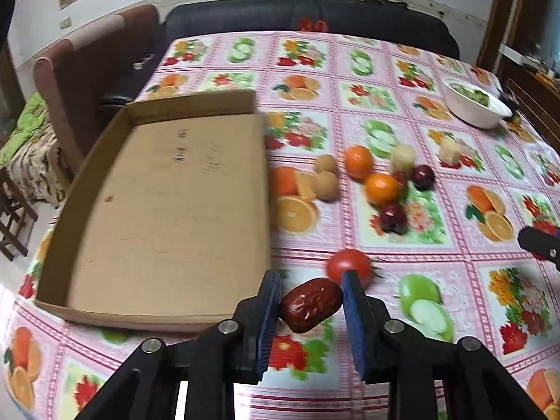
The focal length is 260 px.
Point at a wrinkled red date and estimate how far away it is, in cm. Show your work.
Location: (309, 304)
Endpoints: (283, 322), (338, 284)
Apparent size = sqrt((338 - 283)^2 + (322 - 284)^2) = 67 px
Real size: about 3.0 cm
Distance from the camera = focal length * real size / apparent size = 260 * 3.0 / 67 = 11.6 cm
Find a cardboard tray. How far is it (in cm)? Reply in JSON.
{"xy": [155, 204], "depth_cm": 22.9}
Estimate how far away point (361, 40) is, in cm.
49.8
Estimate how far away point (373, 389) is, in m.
0.146
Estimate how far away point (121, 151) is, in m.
0.279
